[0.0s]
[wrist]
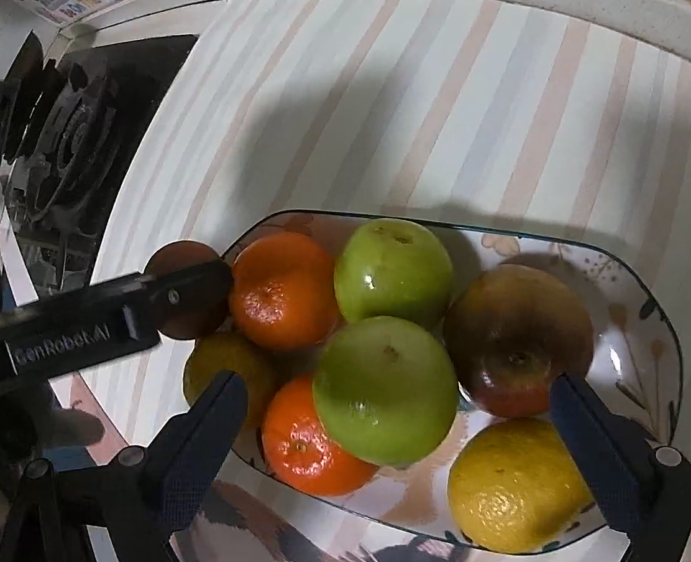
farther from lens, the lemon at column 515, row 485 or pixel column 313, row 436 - Pixel column 313, row 436
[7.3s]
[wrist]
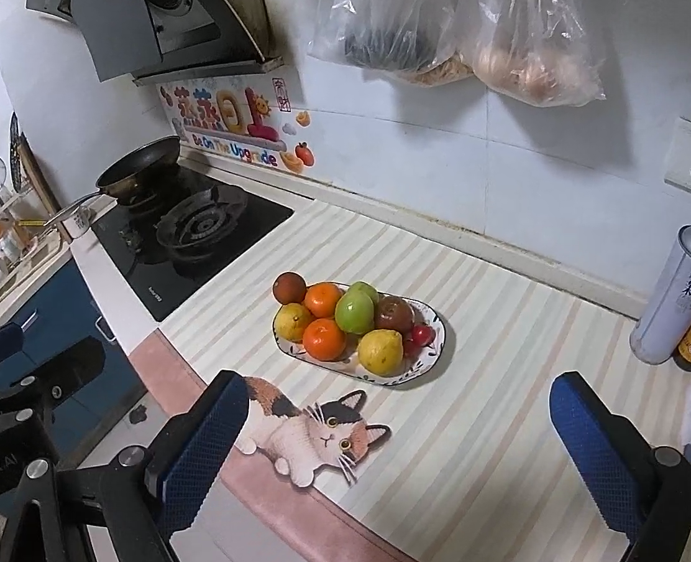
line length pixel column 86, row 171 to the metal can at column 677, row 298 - 64.5 inches
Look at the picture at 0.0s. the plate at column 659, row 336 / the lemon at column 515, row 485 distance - 3.7 inches
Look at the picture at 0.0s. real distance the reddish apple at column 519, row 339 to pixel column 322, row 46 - 10.2 inches
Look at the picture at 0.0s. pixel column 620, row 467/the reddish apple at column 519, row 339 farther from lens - The reddish apple at column 519, row 339
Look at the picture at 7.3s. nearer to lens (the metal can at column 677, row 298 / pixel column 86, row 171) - The metal can at column 677, row 298
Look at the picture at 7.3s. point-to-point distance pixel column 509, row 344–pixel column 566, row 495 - 9.6 inches
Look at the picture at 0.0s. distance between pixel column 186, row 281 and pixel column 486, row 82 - 7.9 inches
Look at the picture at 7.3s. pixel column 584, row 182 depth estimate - 17.4 inches
